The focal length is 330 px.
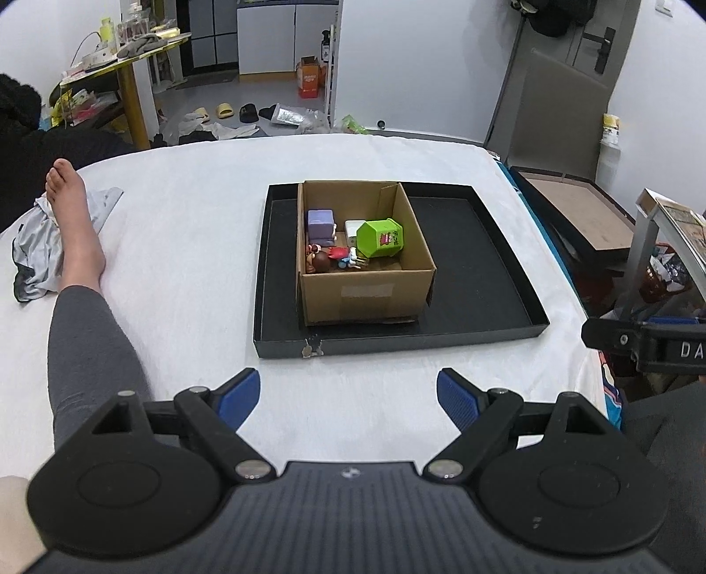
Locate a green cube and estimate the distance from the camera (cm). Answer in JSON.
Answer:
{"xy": [382, 239], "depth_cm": 44.8}

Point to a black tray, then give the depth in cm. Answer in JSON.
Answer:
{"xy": [477, 265], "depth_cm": 52.6}

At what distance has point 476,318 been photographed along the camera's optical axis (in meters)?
0.46

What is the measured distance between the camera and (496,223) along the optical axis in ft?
1.99

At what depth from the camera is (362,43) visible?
1252 millimetres

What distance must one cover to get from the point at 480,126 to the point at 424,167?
1280mm

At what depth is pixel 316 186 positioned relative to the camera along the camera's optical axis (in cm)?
47.2

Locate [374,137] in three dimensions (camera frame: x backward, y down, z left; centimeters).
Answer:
(-78.4, -40.7, -5.4)

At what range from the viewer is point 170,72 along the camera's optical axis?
7.547ft

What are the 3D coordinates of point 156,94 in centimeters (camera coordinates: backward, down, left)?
(-217.2, -183.4, 181.7)

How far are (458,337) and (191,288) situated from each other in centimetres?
38.9

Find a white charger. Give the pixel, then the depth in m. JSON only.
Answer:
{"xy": [353, 230], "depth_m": 0.505}

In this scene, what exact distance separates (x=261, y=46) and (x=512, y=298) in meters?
2.76

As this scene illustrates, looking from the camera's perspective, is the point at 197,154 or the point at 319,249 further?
the point at 197,154

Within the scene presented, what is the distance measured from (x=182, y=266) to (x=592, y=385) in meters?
0.68

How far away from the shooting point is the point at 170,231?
527 millimetres

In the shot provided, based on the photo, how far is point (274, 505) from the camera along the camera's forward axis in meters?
0.05

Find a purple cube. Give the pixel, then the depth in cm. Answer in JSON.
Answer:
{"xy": [322, 225], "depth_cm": 47.5}

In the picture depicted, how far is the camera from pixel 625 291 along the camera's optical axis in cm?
59.3

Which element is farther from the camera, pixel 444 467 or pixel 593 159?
pixel 593 159

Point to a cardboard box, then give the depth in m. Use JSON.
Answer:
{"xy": [366, 296], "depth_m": 0.372}

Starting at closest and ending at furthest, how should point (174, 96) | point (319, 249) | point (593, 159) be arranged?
point (319, 249)
point (593, 159)
point (174, 96)
